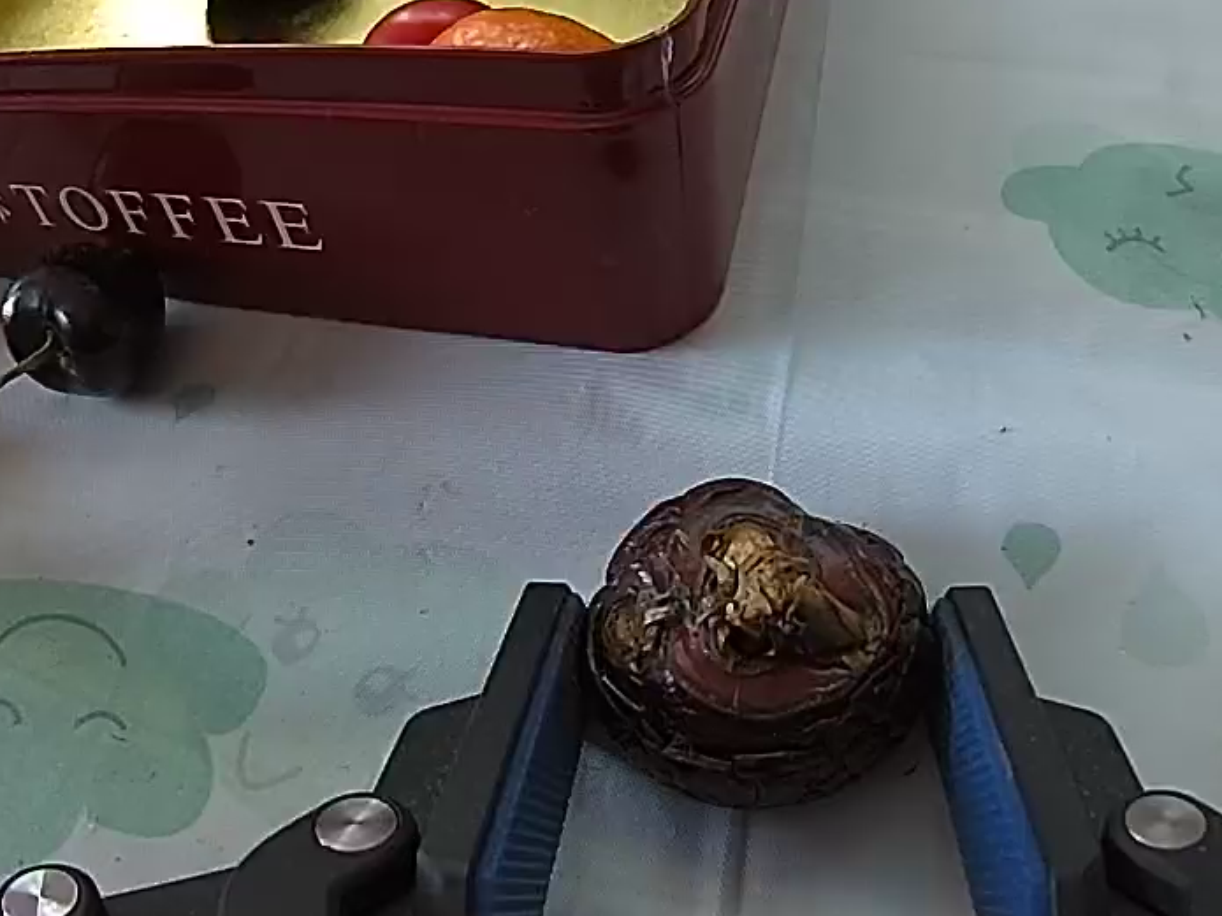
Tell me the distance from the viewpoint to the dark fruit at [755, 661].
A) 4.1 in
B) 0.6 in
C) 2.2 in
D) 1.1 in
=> A
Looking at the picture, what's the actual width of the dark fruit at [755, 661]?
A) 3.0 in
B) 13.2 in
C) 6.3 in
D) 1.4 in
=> D
